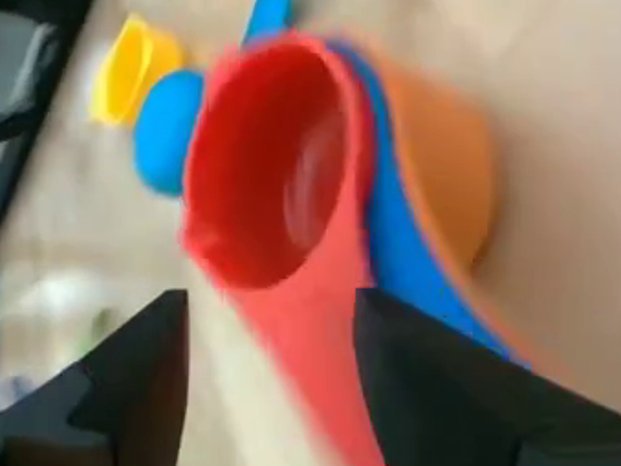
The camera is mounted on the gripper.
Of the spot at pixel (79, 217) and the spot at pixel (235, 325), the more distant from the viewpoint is the spot at pixel (79, 217).
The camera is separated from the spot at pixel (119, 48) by 377 millimeters.
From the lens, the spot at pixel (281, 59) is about 176 millimeters away.
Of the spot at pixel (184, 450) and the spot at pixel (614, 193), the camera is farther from the spot at pixel (184, 450).
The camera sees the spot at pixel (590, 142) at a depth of 173 millimeters.
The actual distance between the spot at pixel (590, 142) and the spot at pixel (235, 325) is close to 175 millimeters.
